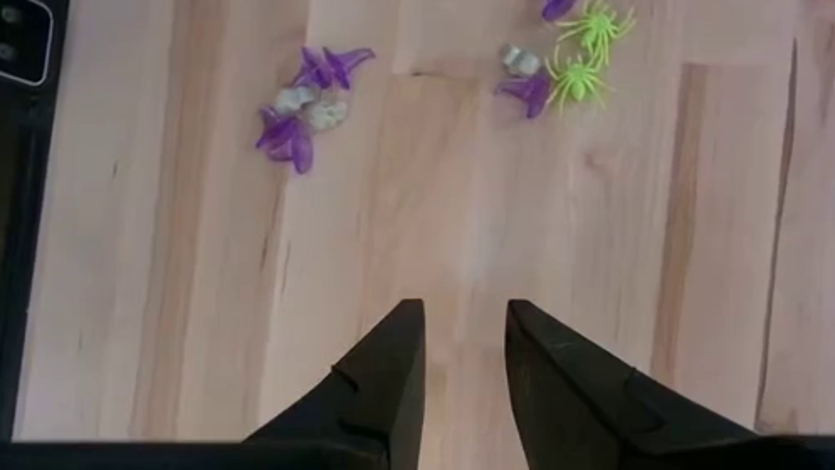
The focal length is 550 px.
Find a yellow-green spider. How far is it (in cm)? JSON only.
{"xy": [575, 76], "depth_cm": 24.2}
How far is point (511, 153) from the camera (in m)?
0.249
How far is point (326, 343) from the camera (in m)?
0.261
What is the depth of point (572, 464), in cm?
7.4
